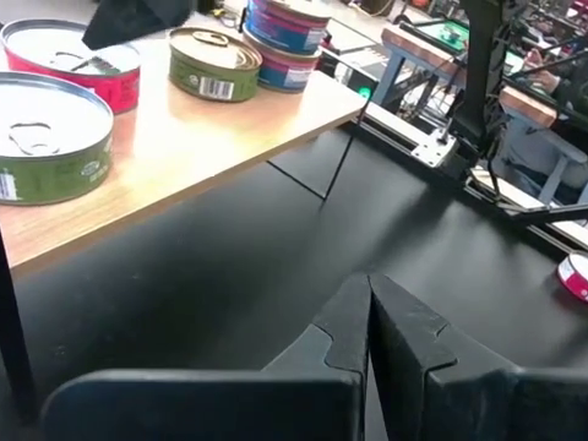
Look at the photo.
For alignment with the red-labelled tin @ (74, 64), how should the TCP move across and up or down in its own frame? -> 193 millimeters to the left, then 67 millimeters up.
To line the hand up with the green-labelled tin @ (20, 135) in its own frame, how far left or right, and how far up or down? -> 170 millimeters to the left, then 30 millimeters up.
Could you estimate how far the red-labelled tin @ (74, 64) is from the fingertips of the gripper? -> Approx. 284 millimeters.
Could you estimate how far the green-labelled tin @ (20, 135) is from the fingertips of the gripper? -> Approx. 202 millimeters.
